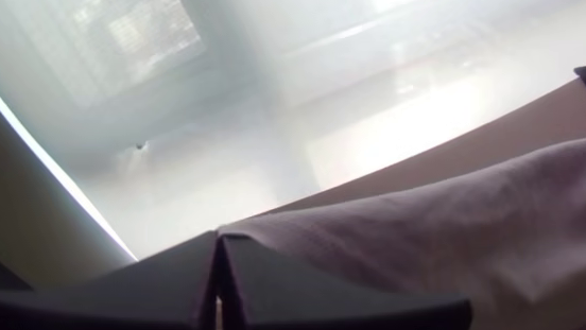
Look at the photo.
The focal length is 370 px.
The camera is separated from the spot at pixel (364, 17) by 0.669 m.
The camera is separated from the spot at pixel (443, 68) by 0.760 m.
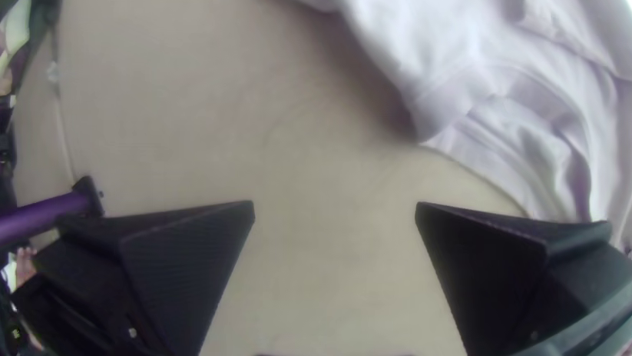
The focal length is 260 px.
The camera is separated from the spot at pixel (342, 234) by 0.166 m.
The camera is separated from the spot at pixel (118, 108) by 0.172 m.
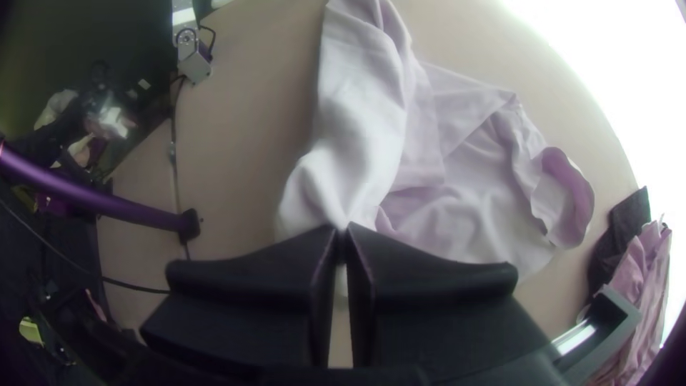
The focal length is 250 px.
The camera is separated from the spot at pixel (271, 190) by 0.318 m.
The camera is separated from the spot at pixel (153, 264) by 0.318 m.
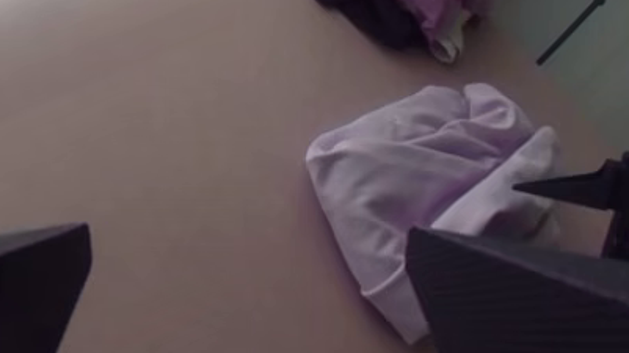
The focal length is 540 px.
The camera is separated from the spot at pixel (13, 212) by 0.302 m.
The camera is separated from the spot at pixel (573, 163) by 0.680 m.
